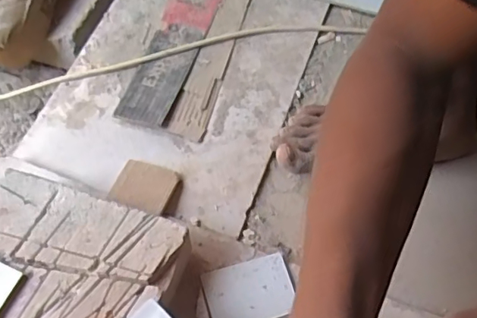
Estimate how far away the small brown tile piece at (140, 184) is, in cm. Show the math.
Opposite edges: (116, 178), (174, 197)
Actual size: about 6.8 cm
Size in pixels = sqrt((174 - 116)^2 + (197 - 178)^2) = 61 px
Focal length: about 510 px
Distance from the camera = focal length * actual size / size in pixels = 510 * 6.8 / 61 = 56.9 cm
